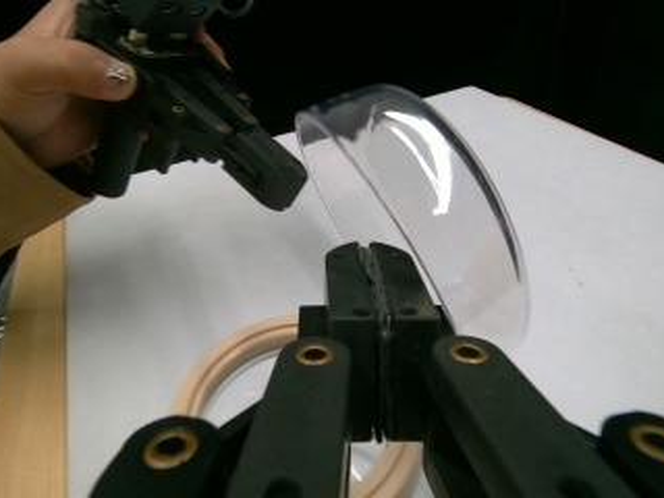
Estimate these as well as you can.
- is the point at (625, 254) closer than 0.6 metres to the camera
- yes
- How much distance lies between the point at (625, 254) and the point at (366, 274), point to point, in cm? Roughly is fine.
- 30 centimetres
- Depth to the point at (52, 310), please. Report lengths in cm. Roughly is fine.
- 33 centimetres
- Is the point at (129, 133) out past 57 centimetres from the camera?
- no
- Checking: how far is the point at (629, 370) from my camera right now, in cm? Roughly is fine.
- 24 centimetres
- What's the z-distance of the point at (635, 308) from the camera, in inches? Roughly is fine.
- 11 inches
